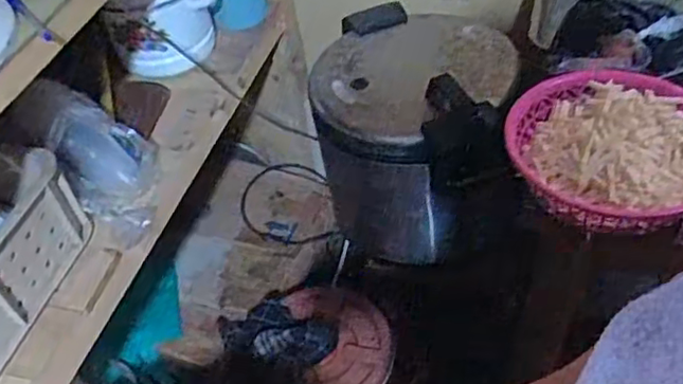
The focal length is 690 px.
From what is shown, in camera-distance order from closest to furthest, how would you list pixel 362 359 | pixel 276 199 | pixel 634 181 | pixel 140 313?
pixel 634 181, pixel 362 359, pixel 140 313, pixel 276 199

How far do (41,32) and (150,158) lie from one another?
33.4cm

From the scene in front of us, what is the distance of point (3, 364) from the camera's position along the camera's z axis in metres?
0.84

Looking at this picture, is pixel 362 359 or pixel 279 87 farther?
pixel 279 87

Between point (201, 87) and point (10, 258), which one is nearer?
point (10, 258)

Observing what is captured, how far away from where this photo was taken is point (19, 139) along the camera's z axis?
97.7 cm

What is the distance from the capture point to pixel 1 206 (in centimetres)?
97.1

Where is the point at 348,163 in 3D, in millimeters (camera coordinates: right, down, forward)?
(13, -48, 1148)

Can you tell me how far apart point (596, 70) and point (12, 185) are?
0.84 metres

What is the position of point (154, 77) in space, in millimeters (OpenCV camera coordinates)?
(-342, -209, 1267)

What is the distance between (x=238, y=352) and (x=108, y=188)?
46.7 centimetres

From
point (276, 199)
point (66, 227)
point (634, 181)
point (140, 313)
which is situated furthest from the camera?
point (276, 199)

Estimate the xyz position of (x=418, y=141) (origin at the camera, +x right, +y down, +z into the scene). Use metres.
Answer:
(0.126, -0.083, 1.111)

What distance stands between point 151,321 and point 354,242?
467mm

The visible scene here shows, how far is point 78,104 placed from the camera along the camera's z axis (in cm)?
106.2

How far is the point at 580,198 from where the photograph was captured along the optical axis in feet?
2.67

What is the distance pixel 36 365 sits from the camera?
0.87 m

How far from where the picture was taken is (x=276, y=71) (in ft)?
5.02

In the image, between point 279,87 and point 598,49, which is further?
point 279,87

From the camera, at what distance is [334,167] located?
45.81 inches

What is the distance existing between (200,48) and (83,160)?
35.7 cm

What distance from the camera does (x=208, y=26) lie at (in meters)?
1.28

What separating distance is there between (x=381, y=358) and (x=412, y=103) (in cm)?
48.0
